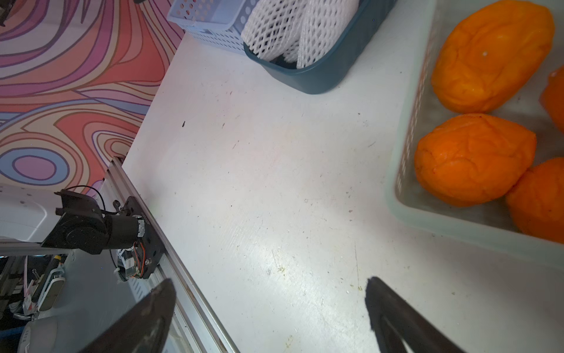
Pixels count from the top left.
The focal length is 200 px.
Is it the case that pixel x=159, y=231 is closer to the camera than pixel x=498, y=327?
No
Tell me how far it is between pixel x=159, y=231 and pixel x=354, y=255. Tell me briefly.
Measured in 3D, the distance from pixel x=159, y=231 to pixel x=354, y=255 is 37.1 cm.
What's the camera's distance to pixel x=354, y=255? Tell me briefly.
From where the picture was taken, pixel x=354, y=255 is about 21.6 cm away.
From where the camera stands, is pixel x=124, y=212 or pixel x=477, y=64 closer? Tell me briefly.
Of pixel x=124, y=212 and pixel x=477, y=64, the shallower in depth is pixel x=477, y=64.
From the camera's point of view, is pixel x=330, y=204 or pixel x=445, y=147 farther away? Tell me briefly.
Between pixel x=445, y=147 and pixel x=330, y=204, the more distant from the lens is pixel x=330, y=204.
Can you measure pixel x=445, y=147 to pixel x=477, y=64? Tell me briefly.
Taking depth into account, pixel x=445, y=147 and pixel x=477, y=64 are 7.2 cm apart.
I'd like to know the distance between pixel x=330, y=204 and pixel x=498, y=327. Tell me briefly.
The real-world distance between pixel x=330, y=204 and pixel x=498, y=327 is approximately 15.8 cm.
